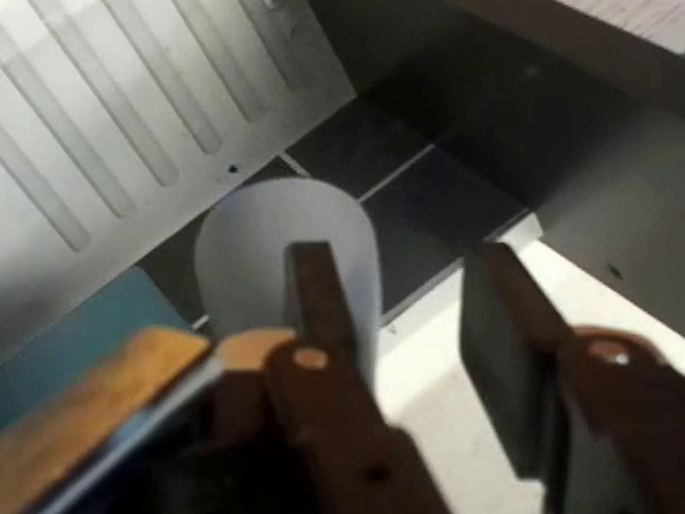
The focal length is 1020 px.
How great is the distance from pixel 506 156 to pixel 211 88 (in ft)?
0.360

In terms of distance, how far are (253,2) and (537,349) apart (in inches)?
8.54

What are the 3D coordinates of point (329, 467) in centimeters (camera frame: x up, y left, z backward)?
(-2.0, 0.1, -9.9)

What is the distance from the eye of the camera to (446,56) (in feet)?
0.850

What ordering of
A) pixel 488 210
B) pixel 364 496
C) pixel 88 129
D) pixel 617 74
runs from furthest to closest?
pixel 88 129 > pixel 488 210 > pixel 617 74 > pixel 364 496

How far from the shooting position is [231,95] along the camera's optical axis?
33.8 centimetres

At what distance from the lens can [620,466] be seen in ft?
0.347

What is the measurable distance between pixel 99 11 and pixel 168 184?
65 millimetres

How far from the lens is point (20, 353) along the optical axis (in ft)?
1.115

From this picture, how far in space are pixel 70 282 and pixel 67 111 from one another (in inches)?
2.46

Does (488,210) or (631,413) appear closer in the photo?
(631,413)

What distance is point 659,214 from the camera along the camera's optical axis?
0.217 metres

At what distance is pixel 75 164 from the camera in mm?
324

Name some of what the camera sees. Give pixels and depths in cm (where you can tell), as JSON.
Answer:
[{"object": "dark post", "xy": [535, 104], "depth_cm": 23.2}, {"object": "nozzle", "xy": [243, 242]}]

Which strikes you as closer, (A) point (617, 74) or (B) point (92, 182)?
(A) point (617, 74)

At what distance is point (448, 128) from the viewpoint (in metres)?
0.297

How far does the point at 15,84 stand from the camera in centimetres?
30.3

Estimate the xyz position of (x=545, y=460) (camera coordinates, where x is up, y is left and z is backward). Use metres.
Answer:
(-0.027, -0.026, -0.140)
